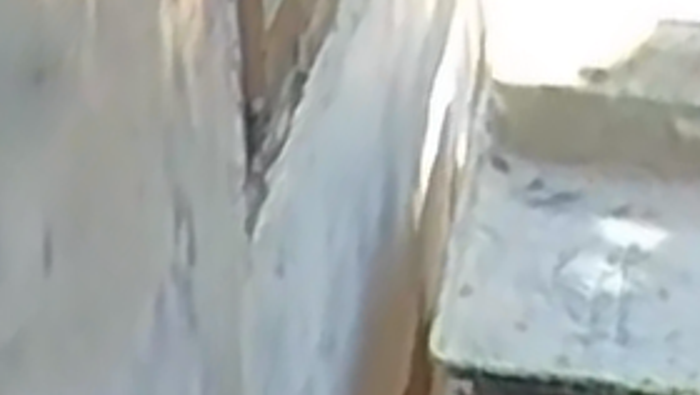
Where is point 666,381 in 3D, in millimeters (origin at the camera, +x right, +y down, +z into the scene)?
(220, 128, 1232)

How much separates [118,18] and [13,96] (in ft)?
0.406

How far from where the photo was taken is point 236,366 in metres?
0.955

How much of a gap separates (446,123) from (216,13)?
3.697 ft

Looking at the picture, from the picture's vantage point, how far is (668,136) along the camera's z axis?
1.498 metres

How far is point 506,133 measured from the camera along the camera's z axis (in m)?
1.541

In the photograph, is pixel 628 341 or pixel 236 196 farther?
pixel 628 341

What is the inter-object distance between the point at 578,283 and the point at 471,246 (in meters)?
0.091

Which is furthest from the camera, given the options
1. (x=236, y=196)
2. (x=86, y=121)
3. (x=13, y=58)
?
(x=236, y=196)

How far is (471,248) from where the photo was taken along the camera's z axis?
4.544 feet

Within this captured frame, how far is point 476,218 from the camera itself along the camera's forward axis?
4.647ft

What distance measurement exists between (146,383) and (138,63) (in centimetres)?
15.0

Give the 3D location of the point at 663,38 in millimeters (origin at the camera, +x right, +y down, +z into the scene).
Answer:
(306, -155, 1733)

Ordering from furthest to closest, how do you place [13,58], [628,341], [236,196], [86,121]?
[628,341] > [236,196] > [86,121] > [13,58]

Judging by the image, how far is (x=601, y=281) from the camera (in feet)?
4.461

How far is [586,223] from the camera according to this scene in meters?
1.436

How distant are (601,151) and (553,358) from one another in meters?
0.299

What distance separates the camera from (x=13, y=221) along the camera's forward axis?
1.952 ft

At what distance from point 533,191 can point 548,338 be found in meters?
0.208

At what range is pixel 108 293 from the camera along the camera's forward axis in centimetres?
71.7

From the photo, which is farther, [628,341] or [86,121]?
[628,341]

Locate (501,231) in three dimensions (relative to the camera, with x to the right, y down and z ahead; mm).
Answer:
(120, 27, 1411)
